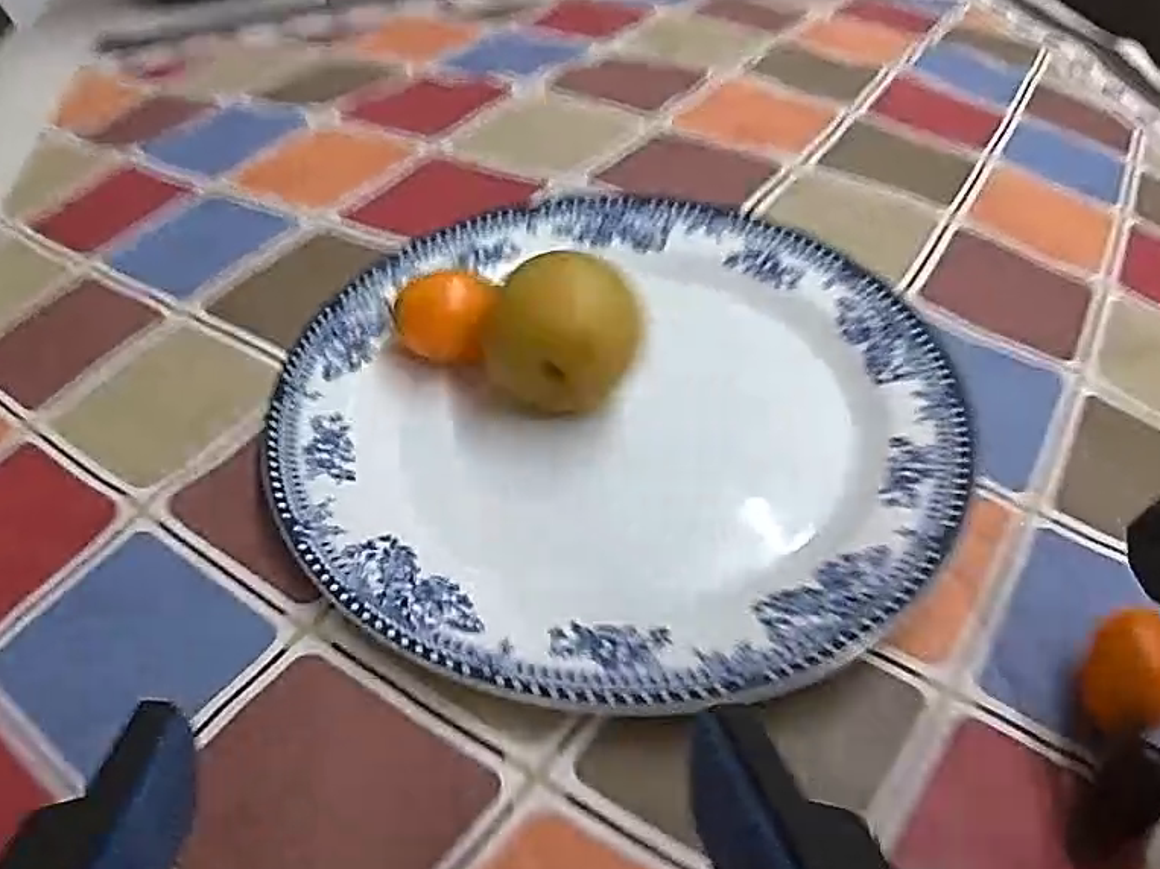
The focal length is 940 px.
Question: For a 7 centimetres opening, is the small orange at 440,316 narrow enough? Yes or no?
Answer: yes

Question: I need to know which is nearer the camera, the small orange at 440,316 or the plate at 719,535.
Answer: the plate

